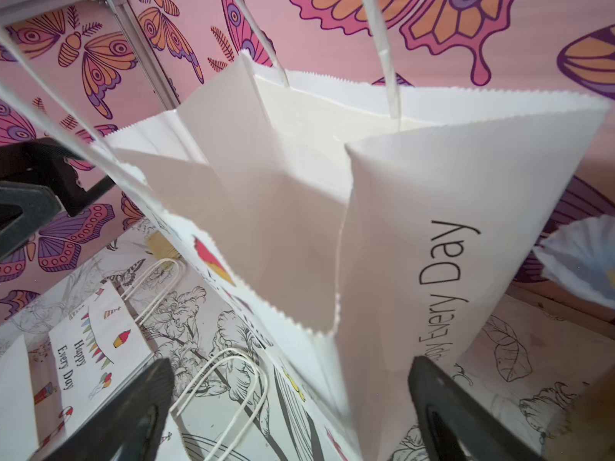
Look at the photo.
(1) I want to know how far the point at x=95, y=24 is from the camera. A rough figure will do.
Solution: 48 centimeters
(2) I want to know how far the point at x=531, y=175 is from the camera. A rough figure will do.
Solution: 10 centimeters
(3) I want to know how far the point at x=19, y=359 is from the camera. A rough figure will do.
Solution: 36 centimeters
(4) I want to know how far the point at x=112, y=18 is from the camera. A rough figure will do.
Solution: 50 centimeters
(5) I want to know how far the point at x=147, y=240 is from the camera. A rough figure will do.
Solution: 52 centimeters
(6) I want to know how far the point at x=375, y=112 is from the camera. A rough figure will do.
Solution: 12 centimeters
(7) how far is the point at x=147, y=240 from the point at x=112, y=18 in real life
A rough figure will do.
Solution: 43 centimeters
